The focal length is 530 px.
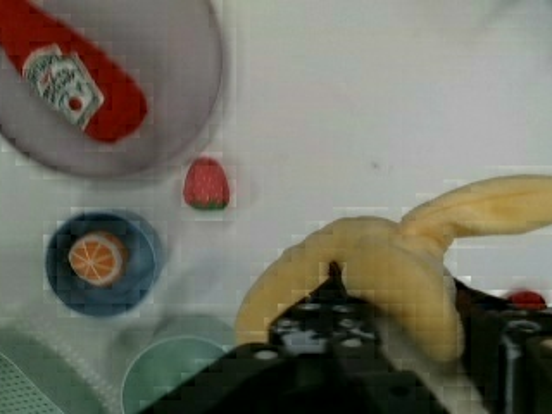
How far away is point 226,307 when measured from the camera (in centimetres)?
55.2

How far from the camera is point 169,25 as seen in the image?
0.544 metres

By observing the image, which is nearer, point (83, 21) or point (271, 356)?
point (271, 356)

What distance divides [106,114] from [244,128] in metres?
0.136

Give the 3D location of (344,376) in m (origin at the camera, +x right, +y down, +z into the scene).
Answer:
(0.012, 0.031, 0.097)

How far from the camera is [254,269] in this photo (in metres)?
0.552

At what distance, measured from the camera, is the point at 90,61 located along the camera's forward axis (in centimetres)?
52.7

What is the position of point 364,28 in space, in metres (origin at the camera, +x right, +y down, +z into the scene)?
(0.091, -0.183, 0.543)

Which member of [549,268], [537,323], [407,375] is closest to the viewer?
[407,375]

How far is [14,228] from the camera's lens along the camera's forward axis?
56.1 centimetres

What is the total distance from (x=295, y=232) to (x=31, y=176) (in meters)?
0.279

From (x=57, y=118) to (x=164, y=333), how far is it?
24.2 cm

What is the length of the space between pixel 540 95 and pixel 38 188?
523 millimetres

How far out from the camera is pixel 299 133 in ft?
1.800

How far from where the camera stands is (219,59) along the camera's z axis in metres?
0.546

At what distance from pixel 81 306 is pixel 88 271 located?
0.039m

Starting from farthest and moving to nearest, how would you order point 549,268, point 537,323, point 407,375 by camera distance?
point 549,268, point 537,323, point 407,375

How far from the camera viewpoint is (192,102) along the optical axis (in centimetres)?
54.6

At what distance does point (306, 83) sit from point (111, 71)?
7.62 inches

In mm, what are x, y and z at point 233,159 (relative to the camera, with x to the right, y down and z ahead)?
(-44, -49, 555)

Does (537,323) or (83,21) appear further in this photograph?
(83,21)

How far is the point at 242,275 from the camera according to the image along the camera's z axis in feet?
1.812
